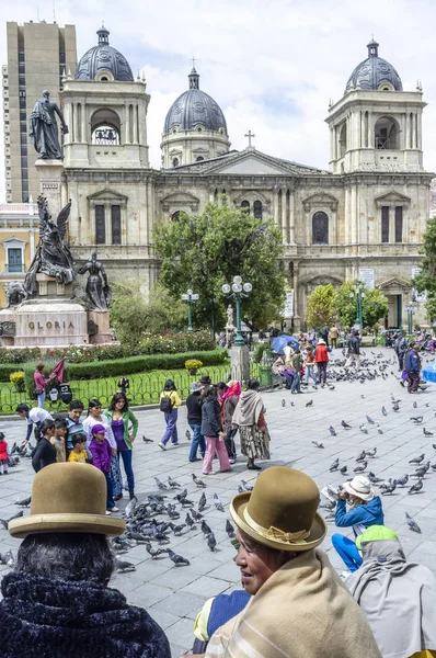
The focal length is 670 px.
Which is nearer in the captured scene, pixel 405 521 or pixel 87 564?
pixel 87 564

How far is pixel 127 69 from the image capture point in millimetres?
48562

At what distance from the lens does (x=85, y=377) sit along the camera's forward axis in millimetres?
20188

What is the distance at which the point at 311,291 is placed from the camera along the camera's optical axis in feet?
167

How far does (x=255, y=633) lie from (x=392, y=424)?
12481 mm

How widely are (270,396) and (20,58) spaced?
71038mm

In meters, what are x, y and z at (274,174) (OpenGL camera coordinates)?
(4.25, 11.59, -50.22)

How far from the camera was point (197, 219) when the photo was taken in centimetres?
3716

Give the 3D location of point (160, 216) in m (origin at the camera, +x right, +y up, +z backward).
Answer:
(-4.26, 8.32, -49.41)

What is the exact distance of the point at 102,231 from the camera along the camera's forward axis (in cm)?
4781

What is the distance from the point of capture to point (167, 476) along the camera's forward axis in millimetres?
10180

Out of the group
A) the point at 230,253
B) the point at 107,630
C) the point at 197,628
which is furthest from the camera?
the point at 230,253

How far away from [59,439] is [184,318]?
28.2m

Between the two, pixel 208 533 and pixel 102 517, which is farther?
pixel 208 533

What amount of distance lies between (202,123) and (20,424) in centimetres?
5307

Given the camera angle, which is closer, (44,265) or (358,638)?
(358,638)

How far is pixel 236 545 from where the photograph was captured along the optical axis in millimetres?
4270

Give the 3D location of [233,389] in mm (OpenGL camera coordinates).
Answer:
(269, -1030, -11297)

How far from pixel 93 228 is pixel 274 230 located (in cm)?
1582

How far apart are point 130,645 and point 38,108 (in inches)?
913

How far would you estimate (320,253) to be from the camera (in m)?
51.2

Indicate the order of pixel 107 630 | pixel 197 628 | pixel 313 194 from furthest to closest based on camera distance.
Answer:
pixel 313 194 > pixel 197 628 > pixel 107 630

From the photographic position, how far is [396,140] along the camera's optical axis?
52.3m
